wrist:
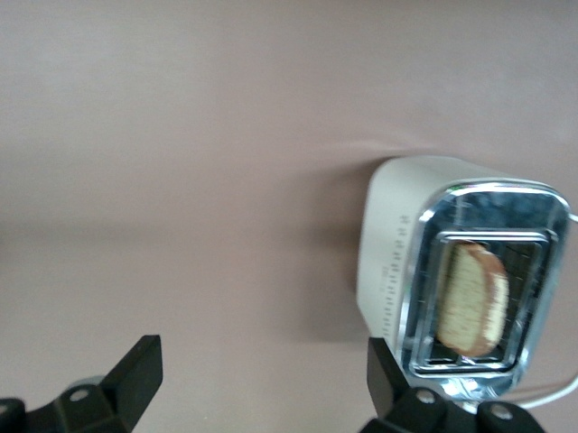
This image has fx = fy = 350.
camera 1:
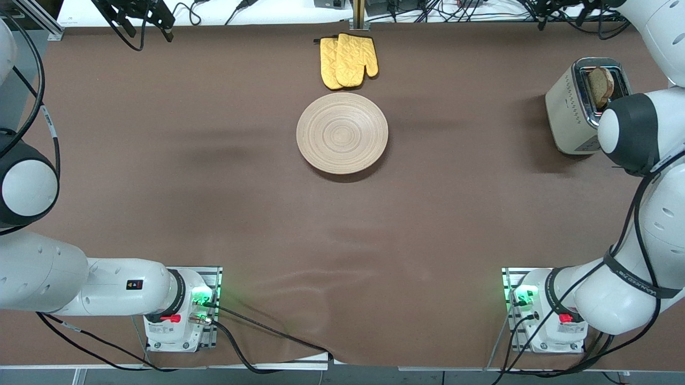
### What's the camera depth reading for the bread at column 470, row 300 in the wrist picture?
About 32 cm

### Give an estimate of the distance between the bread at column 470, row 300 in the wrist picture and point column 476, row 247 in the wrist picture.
About 5 cm

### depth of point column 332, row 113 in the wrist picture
About 45 cm

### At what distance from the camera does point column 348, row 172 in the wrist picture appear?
About 48 cm

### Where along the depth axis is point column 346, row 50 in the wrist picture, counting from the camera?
About 43 cm

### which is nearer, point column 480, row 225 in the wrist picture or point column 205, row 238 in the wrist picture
Point column 480, row 225 in the wrist picture

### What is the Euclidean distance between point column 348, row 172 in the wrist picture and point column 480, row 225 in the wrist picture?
About 20 cm

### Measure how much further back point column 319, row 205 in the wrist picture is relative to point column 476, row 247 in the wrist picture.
About 17 cm

